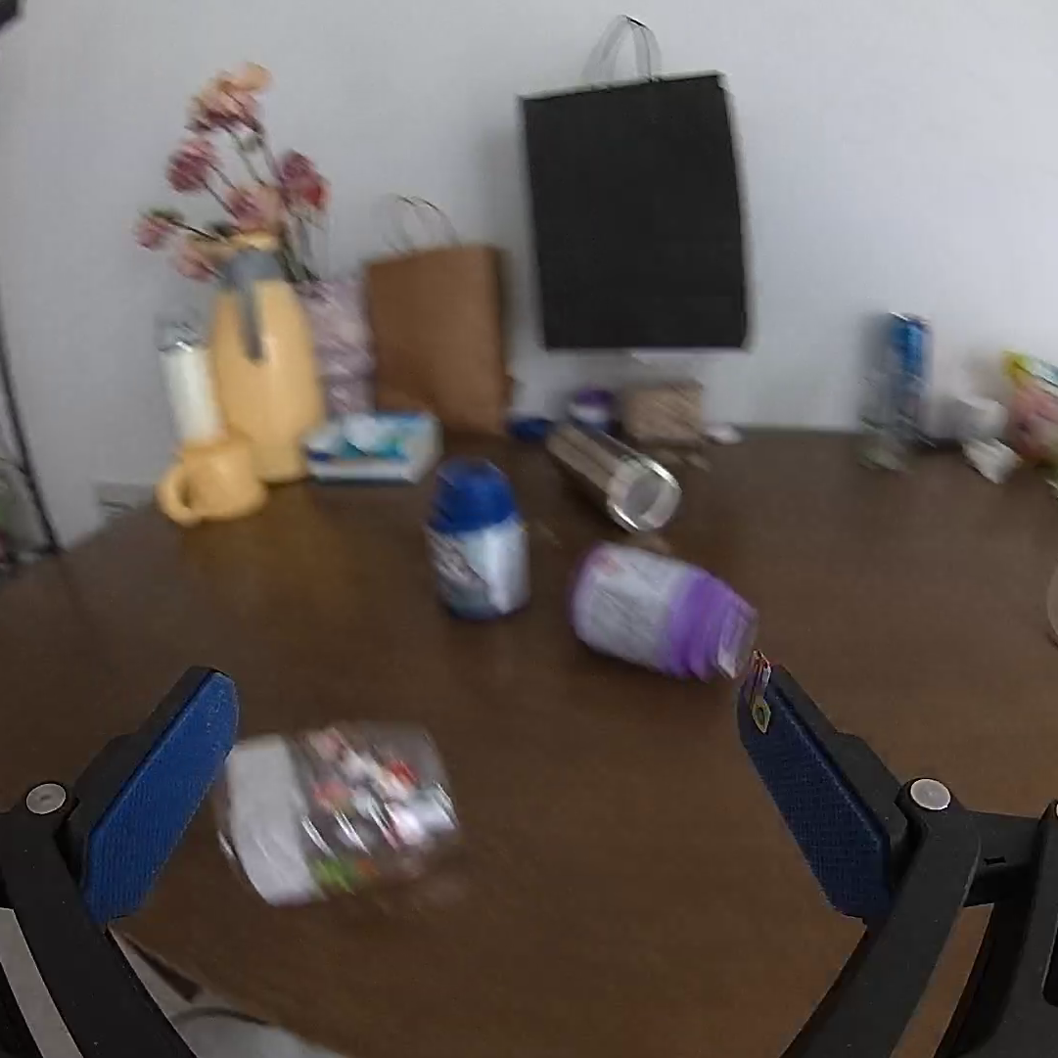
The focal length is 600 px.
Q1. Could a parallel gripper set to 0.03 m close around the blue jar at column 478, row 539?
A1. No.

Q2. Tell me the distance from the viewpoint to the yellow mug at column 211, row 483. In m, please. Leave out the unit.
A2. 0.614

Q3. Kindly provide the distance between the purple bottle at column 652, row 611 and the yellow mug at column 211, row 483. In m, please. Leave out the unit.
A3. 0.500

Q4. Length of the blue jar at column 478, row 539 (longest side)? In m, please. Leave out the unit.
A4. 0.109

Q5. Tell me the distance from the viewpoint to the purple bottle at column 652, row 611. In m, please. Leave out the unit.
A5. 0.314

